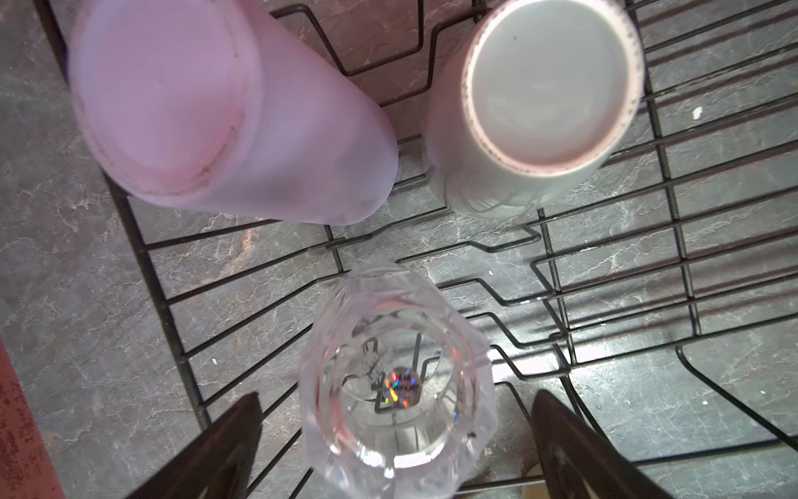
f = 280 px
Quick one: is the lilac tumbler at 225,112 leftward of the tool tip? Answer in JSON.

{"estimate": true}

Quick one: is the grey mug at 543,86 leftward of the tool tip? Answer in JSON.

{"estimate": false}

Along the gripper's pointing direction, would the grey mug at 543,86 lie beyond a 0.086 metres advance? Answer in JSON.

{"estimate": false}

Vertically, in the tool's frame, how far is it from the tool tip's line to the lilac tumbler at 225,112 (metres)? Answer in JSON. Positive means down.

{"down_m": -0.084}

